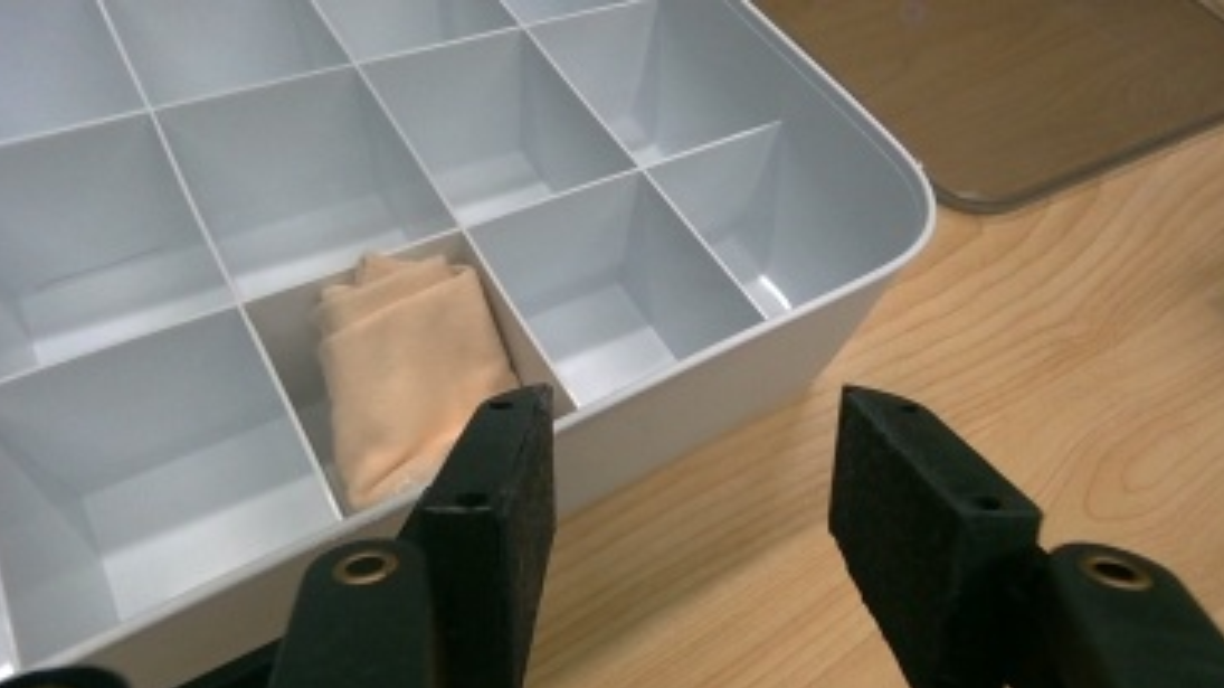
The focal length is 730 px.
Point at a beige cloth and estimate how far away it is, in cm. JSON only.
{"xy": [410, 347], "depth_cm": 18.9}
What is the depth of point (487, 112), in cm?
27.9
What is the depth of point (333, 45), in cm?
25.1
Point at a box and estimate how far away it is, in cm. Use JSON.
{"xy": [179, 149], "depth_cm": 22.4}
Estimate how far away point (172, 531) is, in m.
0.205
